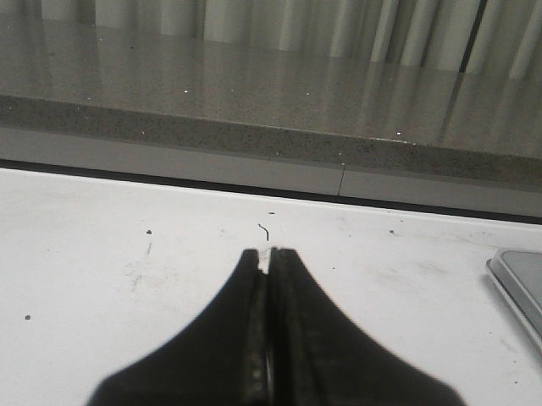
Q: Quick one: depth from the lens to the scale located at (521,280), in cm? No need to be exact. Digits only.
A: 37
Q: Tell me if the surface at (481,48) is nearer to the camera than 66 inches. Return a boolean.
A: True
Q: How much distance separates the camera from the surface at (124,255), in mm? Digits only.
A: 401
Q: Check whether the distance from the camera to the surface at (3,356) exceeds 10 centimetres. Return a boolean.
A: True
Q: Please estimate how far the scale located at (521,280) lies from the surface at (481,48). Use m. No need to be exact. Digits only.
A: 0.89
